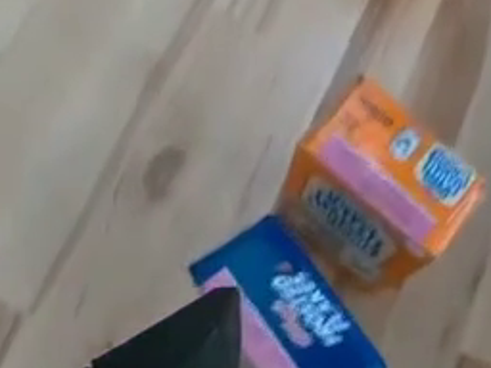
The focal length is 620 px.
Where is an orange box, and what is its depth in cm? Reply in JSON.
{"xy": [380, 192], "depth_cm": 24.6}
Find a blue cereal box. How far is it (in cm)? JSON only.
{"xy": [309, 349], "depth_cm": 22.1}
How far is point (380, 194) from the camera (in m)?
0.246
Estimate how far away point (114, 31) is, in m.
0.377
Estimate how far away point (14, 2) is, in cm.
37.1
